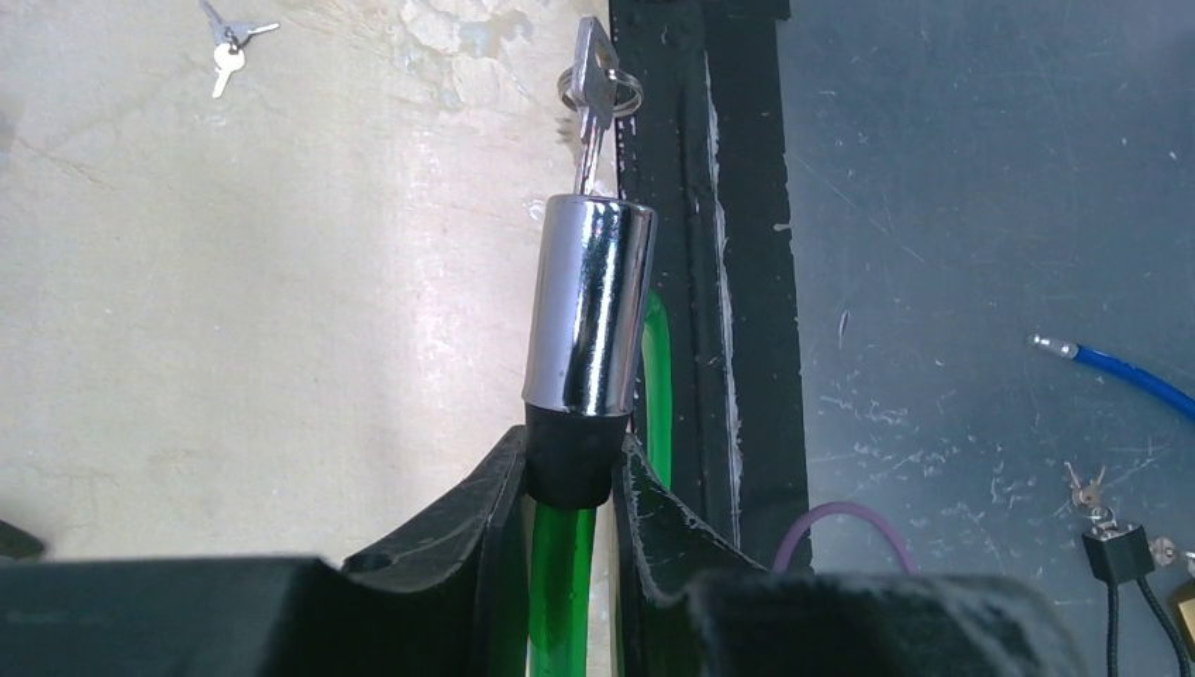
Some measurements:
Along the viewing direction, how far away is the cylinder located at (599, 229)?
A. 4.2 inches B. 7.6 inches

A. 4.2 inches

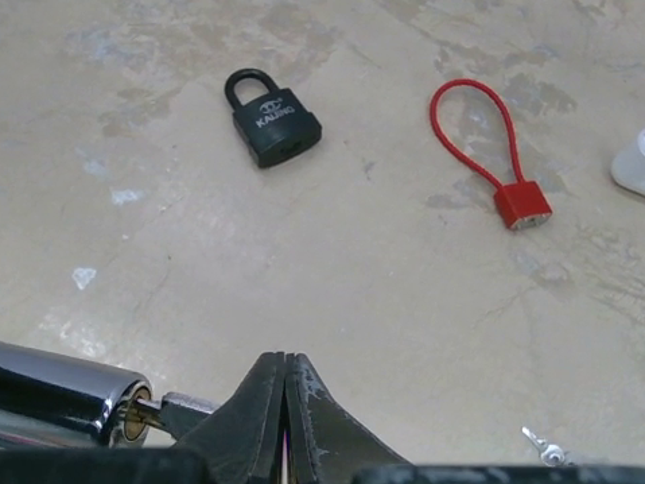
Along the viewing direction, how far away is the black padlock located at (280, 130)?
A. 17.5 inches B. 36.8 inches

A. 17.5 inches

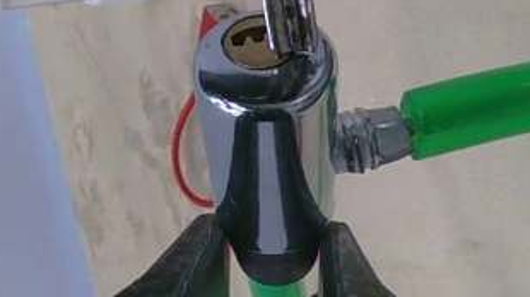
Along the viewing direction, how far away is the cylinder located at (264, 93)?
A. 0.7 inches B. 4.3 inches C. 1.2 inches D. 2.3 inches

B. 4.3 inches

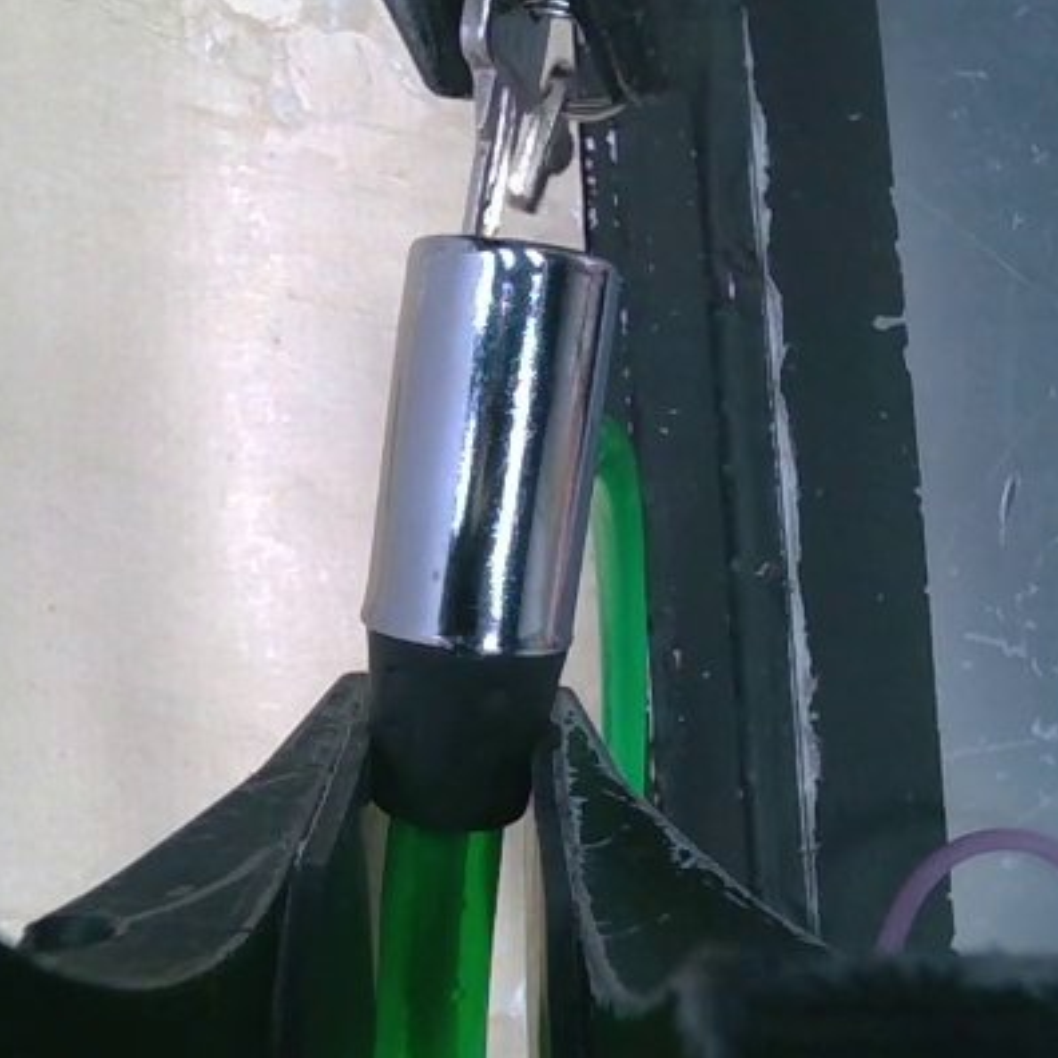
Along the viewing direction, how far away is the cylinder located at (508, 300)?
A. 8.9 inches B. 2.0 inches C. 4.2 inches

C. 4.2 inches

